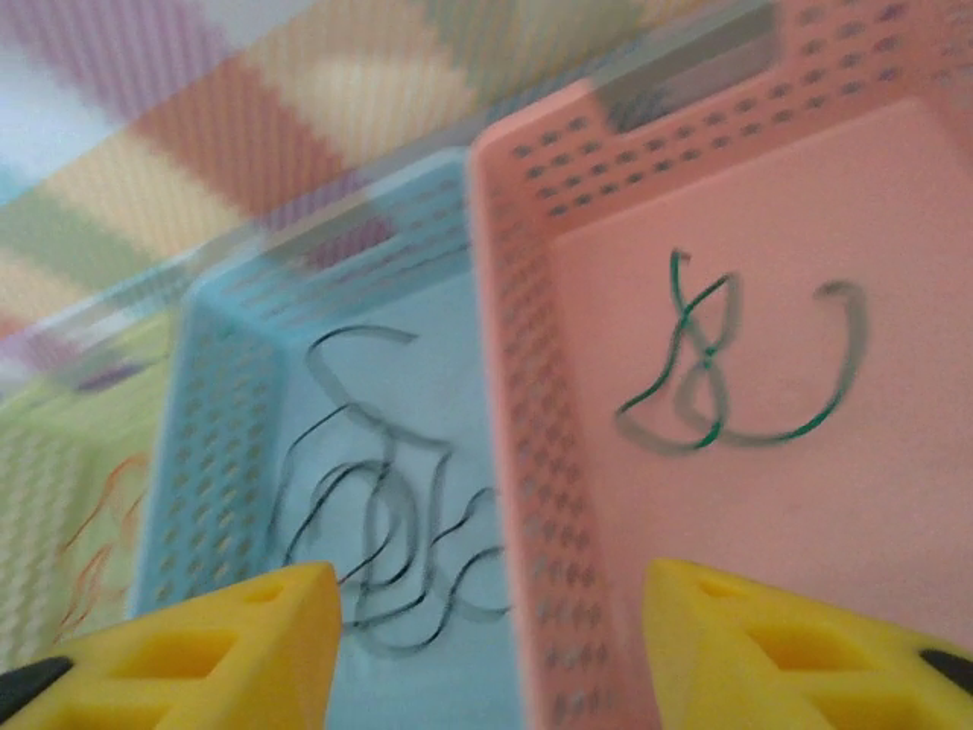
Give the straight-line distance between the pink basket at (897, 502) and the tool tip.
205 mm
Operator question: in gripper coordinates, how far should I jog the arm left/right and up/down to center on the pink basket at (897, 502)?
right by 156 mm, down by 72 mm
